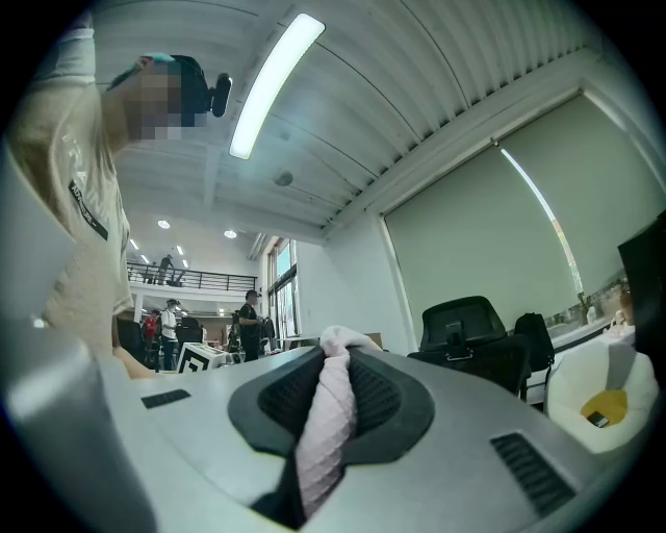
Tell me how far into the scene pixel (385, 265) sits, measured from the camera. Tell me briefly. 6.3 ft or so.
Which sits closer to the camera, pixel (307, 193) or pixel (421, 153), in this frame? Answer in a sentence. That's pixel (421, 153).
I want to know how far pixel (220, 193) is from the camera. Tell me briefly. 5.8 ft or so.
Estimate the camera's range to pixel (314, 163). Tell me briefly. 5.5 ft.
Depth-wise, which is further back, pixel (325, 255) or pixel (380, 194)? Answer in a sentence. Pixel (325, 255) is further.
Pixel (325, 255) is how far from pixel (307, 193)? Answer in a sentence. My estimate is 4.0 ft.
